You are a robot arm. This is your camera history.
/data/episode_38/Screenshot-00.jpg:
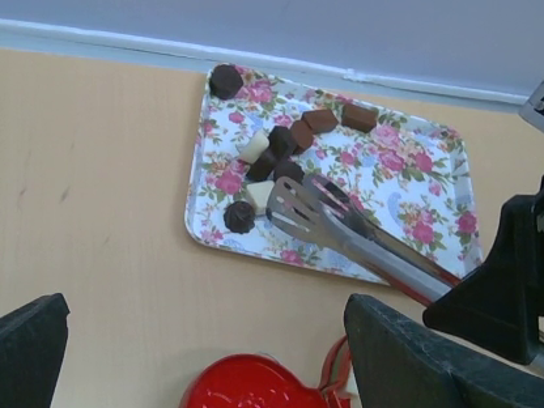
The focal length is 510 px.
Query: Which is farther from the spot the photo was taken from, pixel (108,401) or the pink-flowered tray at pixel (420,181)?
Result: pink-flowered tray at pixel (420,181)
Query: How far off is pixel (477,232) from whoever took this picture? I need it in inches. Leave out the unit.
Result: 20.8
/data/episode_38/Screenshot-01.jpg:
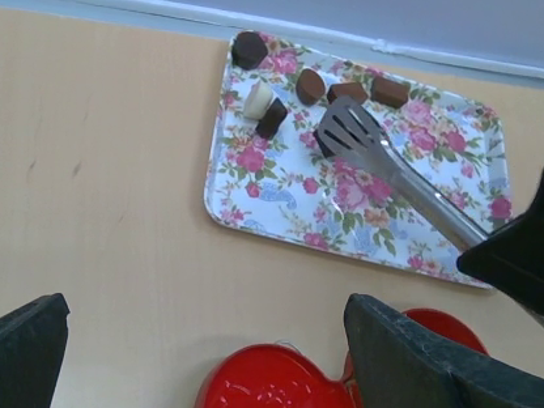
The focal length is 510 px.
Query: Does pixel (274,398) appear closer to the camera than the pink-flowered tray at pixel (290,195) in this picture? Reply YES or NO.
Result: YES.
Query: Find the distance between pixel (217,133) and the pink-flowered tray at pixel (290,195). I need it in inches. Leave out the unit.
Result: 3.2
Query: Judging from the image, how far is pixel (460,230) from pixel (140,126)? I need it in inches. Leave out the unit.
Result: 10.5
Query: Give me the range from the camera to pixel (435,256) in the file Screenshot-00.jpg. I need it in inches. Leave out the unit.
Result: 20.2
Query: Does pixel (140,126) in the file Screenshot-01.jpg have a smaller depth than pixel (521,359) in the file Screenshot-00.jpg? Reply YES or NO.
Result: NO.
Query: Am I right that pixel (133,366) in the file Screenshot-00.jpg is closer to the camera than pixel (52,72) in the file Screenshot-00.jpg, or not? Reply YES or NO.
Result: YES.
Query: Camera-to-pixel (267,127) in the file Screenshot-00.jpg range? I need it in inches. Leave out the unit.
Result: 20.3
